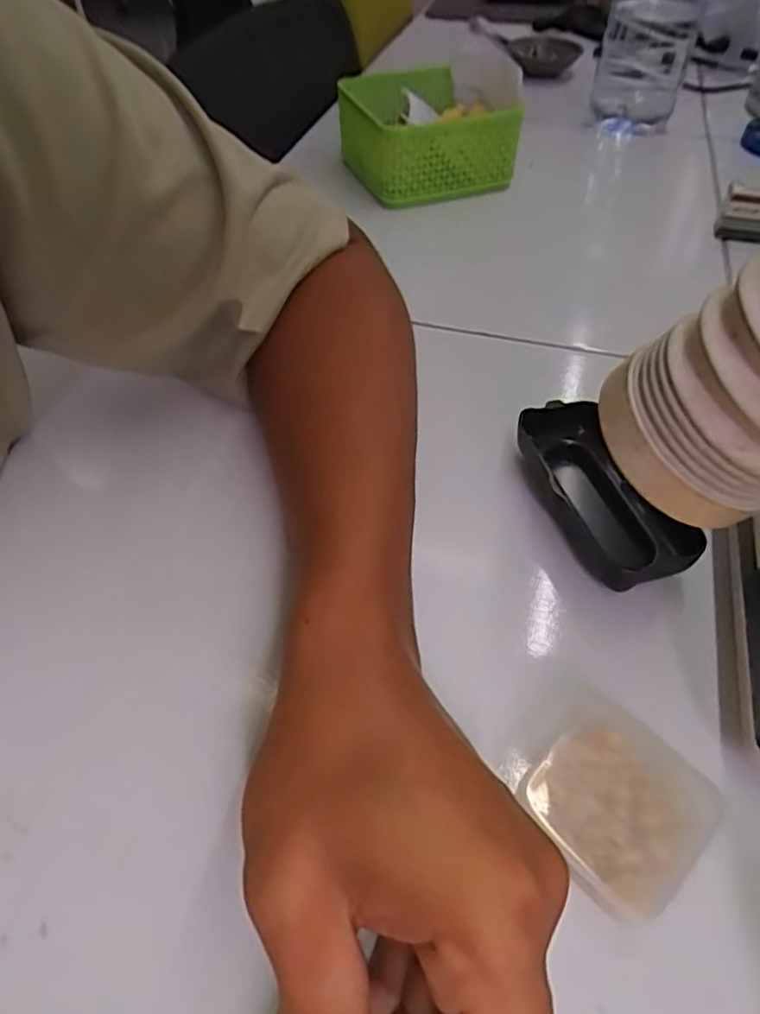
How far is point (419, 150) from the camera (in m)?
0.536
